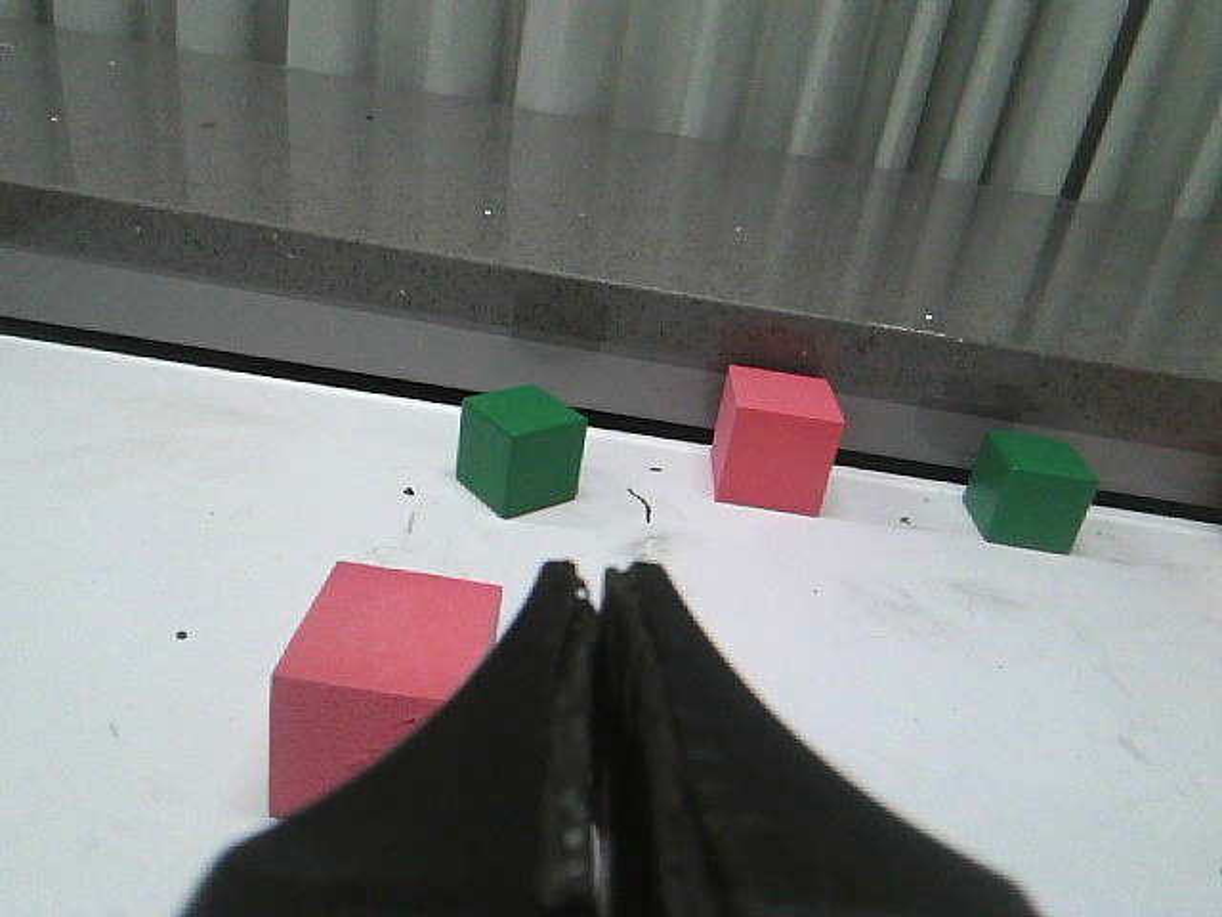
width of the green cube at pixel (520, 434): 7 centimeters
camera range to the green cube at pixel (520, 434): 46 centimeters
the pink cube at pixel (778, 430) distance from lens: 51 centimeters
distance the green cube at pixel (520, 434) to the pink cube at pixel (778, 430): 14 centimeters
